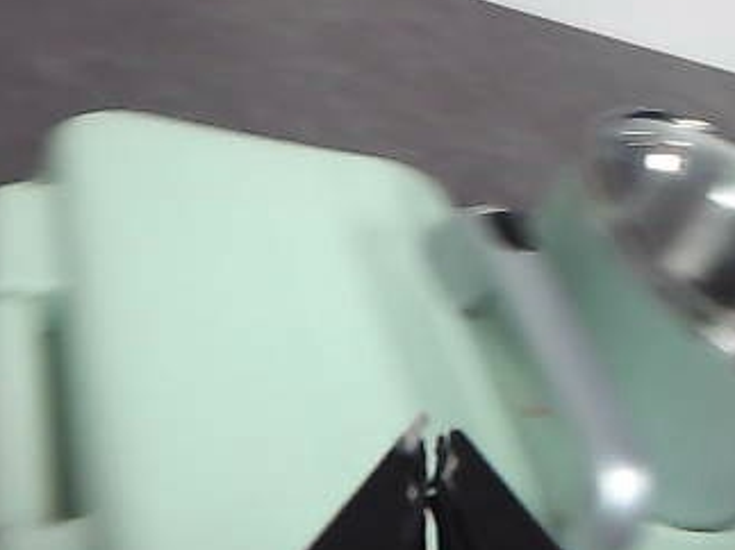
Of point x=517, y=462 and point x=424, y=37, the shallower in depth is point x=517, y=462.
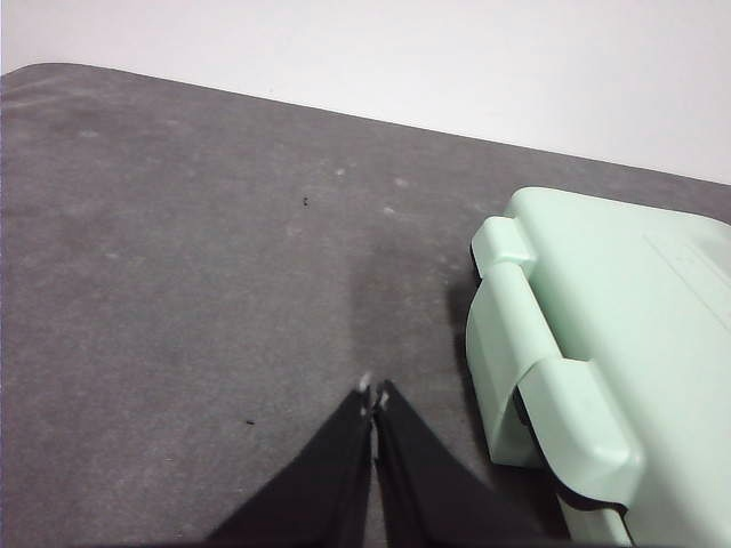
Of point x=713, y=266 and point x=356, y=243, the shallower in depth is point x=713, y=266.
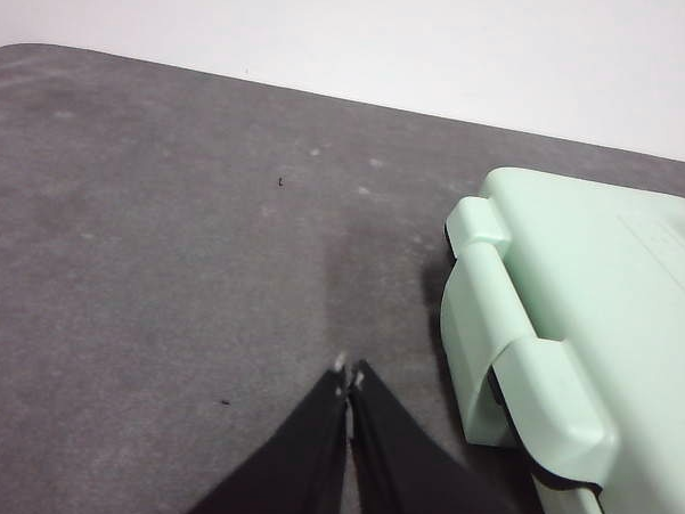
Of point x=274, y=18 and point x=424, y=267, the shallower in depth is point x=424, y=267.
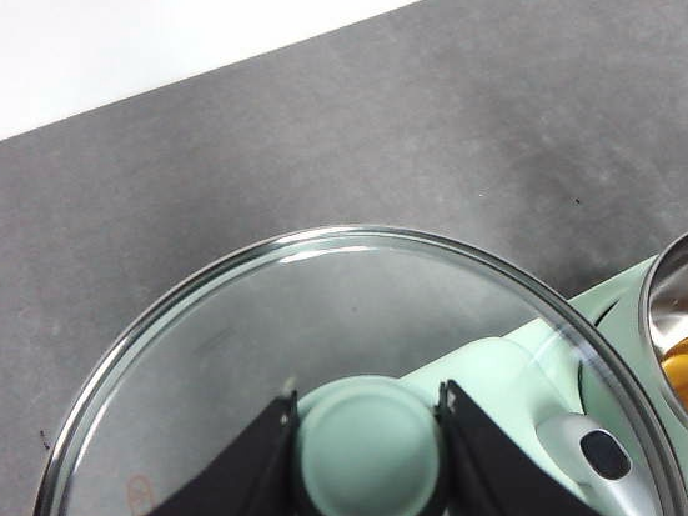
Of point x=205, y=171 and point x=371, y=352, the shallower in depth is point x=371, y=352.
